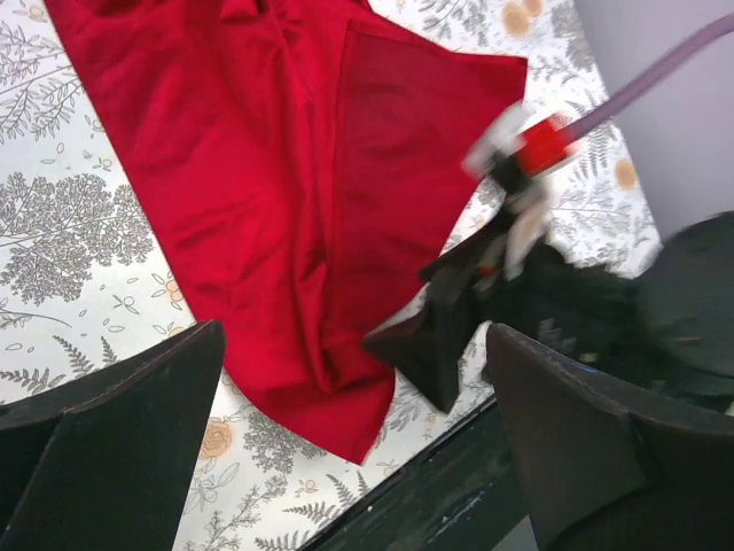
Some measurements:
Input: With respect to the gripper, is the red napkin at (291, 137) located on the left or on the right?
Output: left
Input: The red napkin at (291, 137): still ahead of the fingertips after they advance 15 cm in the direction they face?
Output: yep
